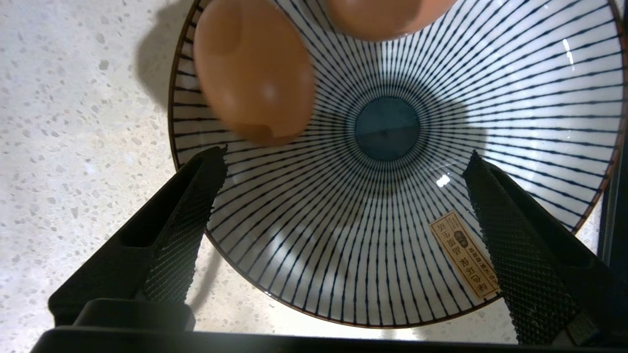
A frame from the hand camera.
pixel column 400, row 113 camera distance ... 15.2 cm
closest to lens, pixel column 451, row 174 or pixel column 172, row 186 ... Pixel column 172, row 186
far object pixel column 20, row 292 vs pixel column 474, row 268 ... Pixel column 20, row 292
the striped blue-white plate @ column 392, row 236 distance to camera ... 16.0 cm
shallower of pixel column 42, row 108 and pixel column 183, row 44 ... Pixel column 183, row 44
